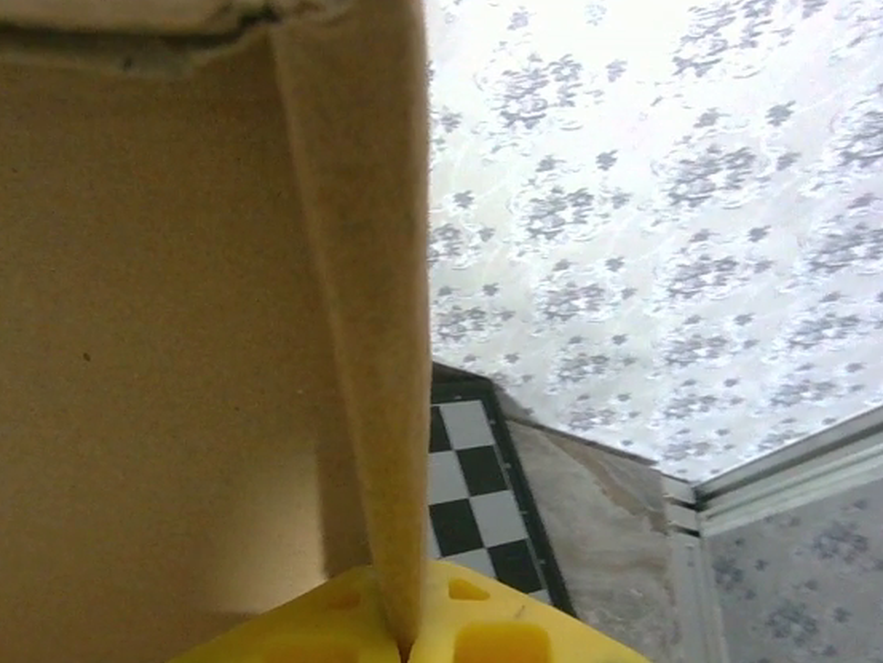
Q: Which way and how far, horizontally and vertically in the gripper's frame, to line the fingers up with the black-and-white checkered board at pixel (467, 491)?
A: Right 0.055 m, down 0.226 m
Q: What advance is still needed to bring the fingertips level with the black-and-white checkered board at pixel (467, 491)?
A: Roughly 0.329 m
